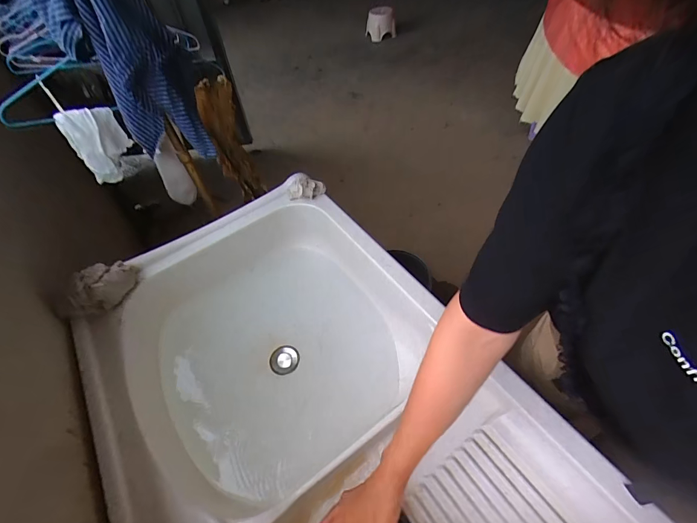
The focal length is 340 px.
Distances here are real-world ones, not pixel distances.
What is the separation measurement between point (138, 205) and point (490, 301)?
7.150 feet

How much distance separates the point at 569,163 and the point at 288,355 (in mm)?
681

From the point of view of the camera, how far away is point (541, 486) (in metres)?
0.488

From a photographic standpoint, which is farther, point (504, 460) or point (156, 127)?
point (156, 127)

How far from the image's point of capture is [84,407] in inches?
21.74

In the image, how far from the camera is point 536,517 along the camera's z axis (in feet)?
1.553

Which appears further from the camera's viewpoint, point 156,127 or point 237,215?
point 237,215

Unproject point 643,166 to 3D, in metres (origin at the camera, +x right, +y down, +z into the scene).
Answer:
(0.175, -0.056, 0.205)

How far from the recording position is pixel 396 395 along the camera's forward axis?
0.676 m

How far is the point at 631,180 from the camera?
0.210 meters

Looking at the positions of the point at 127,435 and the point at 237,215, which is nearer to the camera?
the point at 127,435

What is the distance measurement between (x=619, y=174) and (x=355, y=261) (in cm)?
65.4

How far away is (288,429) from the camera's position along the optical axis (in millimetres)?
670

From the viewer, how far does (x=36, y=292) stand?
64.6cm

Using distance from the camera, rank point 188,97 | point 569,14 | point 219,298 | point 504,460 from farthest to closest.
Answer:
point 569,14 > point 219,298 > point 188,97 > point 504,460

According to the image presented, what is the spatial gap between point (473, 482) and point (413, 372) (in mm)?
202

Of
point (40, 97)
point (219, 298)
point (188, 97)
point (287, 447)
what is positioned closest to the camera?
point (287, 447)

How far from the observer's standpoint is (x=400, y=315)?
2.420ft

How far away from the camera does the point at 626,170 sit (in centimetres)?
20.8

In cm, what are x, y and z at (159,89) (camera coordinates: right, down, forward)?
(-34.2, -31.2, 62.5)

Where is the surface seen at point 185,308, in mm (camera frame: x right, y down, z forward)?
(-377, 110, 800)

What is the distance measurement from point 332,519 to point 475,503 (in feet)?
0.677

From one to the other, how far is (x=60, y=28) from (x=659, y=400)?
89.9cm
